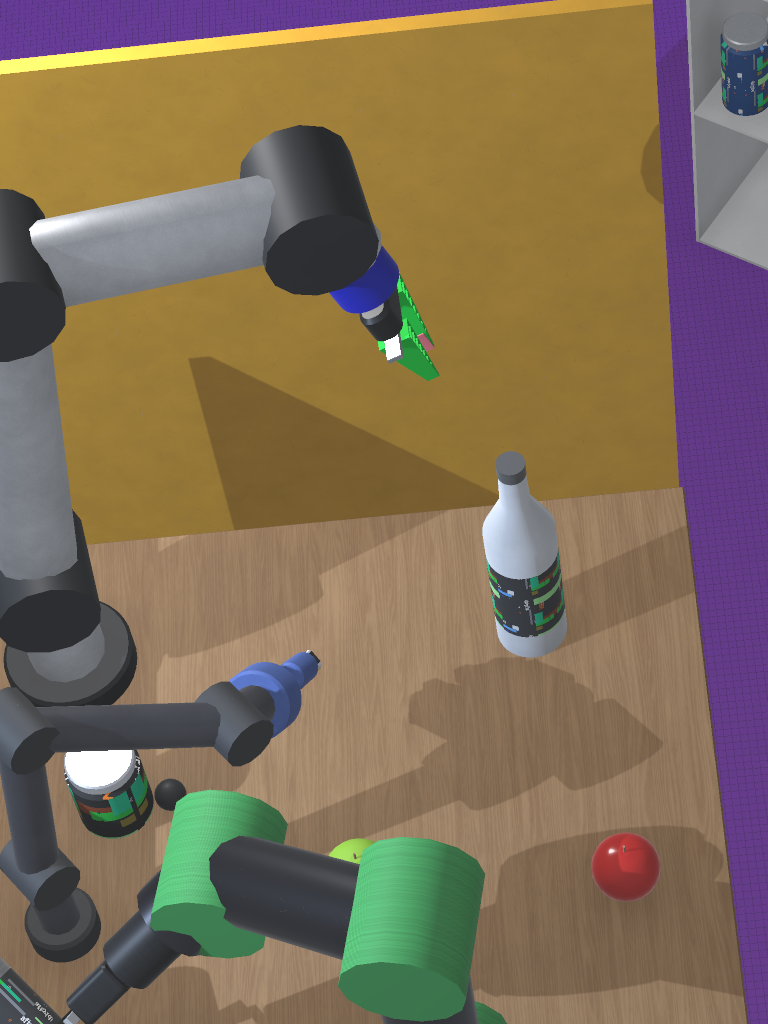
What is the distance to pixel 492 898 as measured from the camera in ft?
9.804

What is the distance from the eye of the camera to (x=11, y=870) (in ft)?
9.511

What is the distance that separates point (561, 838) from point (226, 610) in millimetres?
474

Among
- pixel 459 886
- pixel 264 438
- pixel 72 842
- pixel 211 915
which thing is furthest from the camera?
pixel 264 438

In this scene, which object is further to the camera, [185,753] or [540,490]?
[540,490]

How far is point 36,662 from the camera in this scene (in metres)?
3.147

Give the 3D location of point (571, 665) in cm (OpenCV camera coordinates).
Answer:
(20.1, 16.4, 314.0)

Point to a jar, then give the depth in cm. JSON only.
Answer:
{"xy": [109, 791], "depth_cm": 300.3}

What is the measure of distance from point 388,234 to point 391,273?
0.538 m

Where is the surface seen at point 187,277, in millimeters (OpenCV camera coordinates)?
(-182, -218, 2720)

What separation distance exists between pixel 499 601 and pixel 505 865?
28.0 cm

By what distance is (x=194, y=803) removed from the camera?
8.928ft

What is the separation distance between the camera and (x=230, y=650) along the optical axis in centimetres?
320.2

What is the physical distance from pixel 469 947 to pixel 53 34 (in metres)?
2.753

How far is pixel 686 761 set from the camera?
305.6 cm

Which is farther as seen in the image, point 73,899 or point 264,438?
point 264,438

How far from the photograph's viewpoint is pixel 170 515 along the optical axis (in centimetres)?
377.6

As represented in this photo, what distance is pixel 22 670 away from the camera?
125.01 inches
